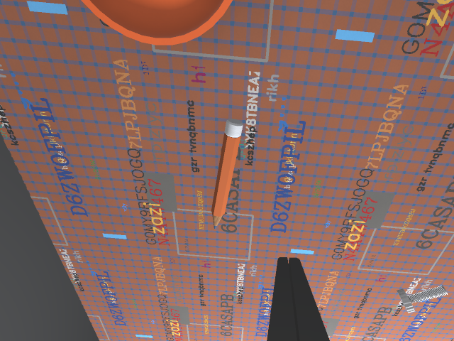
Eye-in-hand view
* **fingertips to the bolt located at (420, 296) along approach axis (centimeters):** 7.0
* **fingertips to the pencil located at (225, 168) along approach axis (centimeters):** 7.4
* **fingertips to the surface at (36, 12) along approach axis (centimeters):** 8.7
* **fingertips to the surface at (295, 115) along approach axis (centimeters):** 8.5
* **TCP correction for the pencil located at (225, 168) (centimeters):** left 3.5, then up 0.0
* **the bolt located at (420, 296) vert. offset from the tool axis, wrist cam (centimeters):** down 12.9
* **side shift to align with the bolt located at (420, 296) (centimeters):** right 13.5
